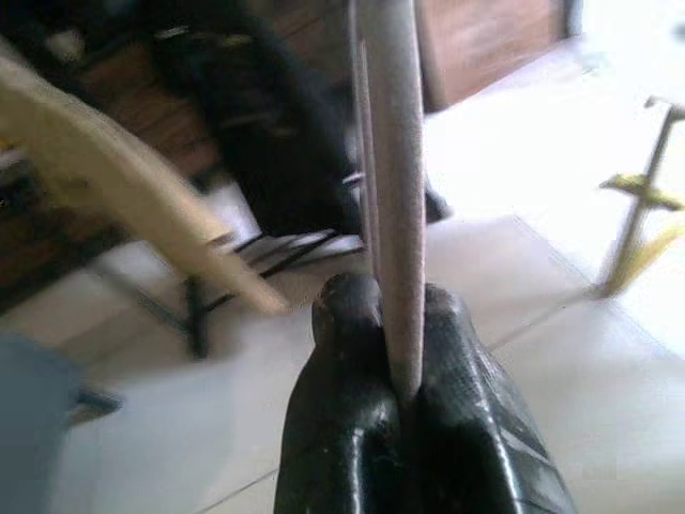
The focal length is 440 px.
Query: how far is the spot at pixel (474,372) from the spot at pixel (471,389) in real life
Measure in centimetres.
Result: 0.3cm.
Query: Quick one: depth of the spot at pixel (614,305), in centimetres?
Result: 79.0cm.
Query: depth check: the spot at pixel (474,372) vs the spot at pixel (200,348), which is farther
Result: The spot at pixel (200,348).
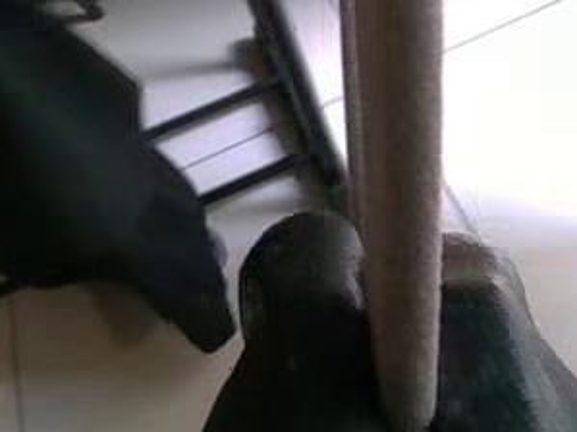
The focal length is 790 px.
Query: how far is the spot at pixel (124,413) from the spot at pixel (290,62) in real life
Measure in centimetres.
Result: 41.1cm.
Query: Quick one: depth of the spot at pixel (338,236), in centimetres?
Result: 8.1cm.
Query: depth check: the spot at pixel (512,2) vs the spot at pixel (124,413), which is farther
Result: The spot at pixel (512,2).
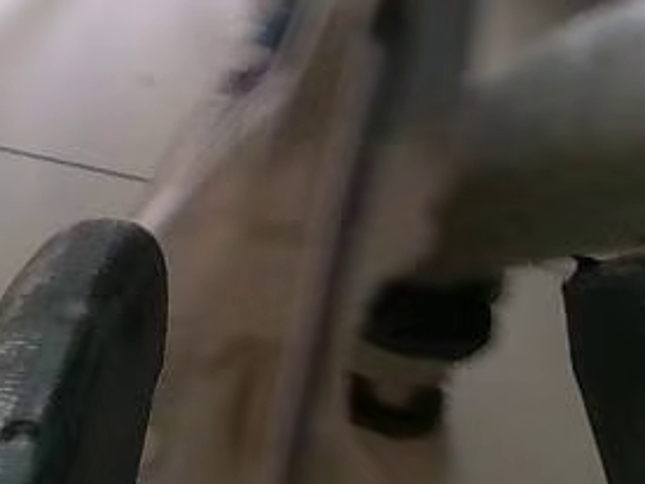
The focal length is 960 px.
Query: how far is the spot at pixel (424,337) from the spot at pixel (33,141) in real life
Measure in centimetres.
Result: 53.5cm.
Query: Quick one: depth of the spot at pixel (115,73), in centimetres?
Result: 88.1cm.
Query: depth check: the spot at pixel (33,141) vs the spot at pixel (566,54), which is farther
Result: The spot at pixel (33,141).
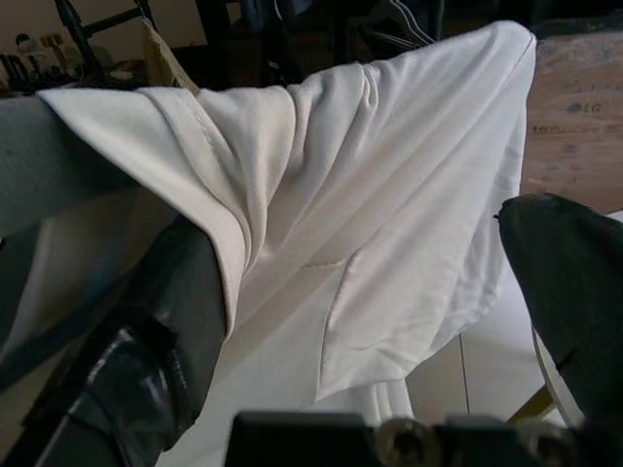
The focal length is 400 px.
Query: how far is the spot at pixel (551,176) from the spot at pixel (120,369) in real life
Measure in centimetres.
Result: 123.0cm.
Query: Quick one: depth of the spot at pixel (123,128), in centimetres?
Result: 7.8cm.
Query: depth check: the spot at pixel (551,176) vs the spot at pixel (349,451), which is farther
Result: The spot at pixel (551,176).
